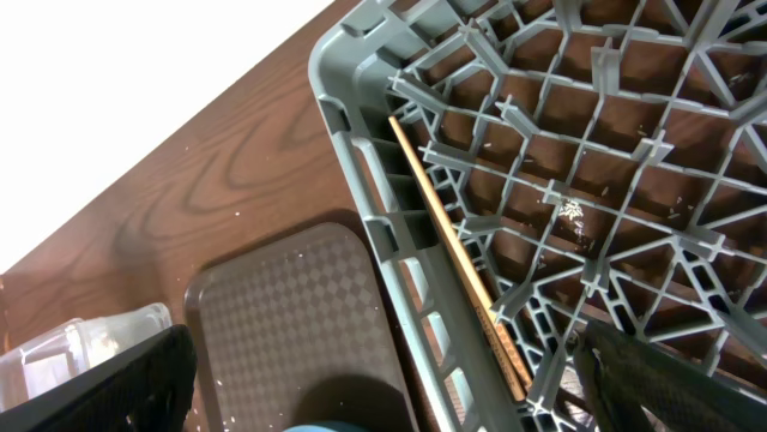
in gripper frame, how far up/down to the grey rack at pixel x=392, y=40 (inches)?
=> The gripper should go 3 in up.
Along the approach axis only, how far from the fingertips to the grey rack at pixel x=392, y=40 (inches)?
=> About 10 in, forward only.
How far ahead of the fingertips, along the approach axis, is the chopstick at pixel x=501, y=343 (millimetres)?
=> Something like 154 mm.
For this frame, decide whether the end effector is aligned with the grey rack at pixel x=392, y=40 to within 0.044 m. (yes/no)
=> no
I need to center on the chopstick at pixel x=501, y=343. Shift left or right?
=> I'm going with right.
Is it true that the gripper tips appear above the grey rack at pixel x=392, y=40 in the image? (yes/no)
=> No.
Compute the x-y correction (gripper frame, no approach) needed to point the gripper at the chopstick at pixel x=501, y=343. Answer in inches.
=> It's 4 in right and 5 in down.
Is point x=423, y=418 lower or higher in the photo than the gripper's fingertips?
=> In the photo, point x=423, y=418 appears lower than the gripper's fingertips.
